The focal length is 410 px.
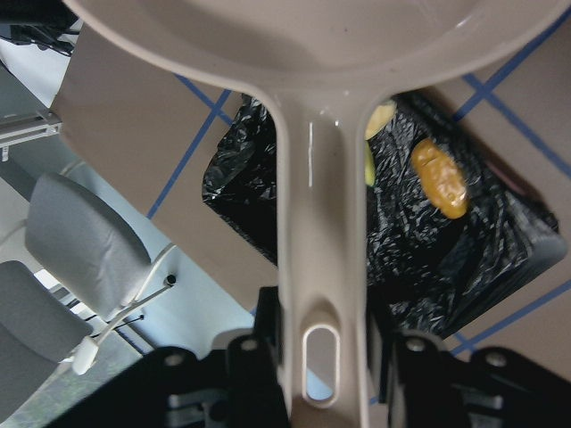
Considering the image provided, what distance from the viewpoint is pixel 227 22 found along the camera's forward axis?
16.7 centimetres

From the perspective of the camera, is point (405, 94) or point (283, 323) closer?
point (283, 323)

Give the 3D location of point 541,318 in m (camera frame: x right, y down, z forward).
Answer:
(0.306, 0.129, 0.500)

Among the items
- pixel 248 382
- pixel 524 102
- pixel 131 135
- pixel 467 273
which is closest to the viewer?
pixel 248 382

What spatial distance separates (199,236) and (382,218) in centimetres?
31.1

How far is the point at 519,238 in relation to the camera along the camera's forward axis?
41.6 cm

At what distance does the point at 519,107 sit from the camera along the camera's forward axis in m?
0.430

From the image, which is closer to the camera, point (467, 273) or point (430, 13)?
point (430, 13)

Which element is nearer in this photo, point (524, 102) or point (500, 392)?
point (500, 392)

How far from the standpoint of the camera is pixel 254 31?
168 millimetres

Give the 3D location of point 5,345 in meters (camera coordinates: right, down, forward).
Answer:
(-0.972, 0.454, 1.405)

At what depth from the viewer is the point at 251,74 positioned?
0.497 feet

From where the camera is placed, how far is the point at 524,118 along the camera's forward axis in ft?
1.417

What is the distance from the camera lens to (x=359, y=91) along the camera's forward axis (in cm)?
14.1

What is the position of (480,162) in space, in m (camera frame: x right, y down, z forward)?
(0.191, -0.050, 0.413)

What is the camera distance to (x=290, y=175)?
0.144m

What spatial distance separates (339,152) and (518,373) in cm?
8.4

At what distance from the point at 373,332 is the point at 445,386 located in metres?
0.041

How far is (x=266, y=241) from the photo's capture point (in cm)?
54.1

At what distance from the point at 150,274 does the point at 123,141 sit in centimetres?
76.3

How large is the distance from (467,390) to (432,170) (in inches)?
14.74

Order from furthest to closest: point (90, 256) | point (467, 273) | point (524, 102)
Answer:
point (90, 256) → point (467, 273) → point (524, 102)

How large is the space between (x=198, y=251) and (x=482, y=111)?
1.525 ft
